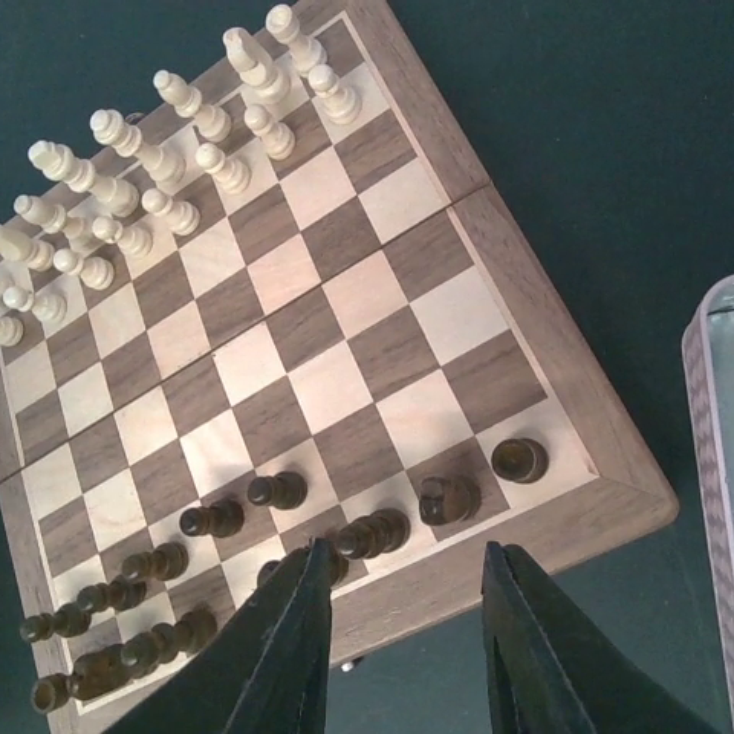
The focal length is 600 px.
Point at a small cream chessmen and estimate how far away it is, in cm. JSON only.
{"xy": [52, 159], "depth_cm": 26.5}
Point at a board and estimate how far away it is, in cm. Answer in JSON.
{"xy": [358, 324], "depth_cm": 25.0}
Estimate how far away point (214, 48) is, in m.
0.34
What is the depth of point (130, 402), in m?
0.28
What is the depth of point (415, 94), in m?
0.26
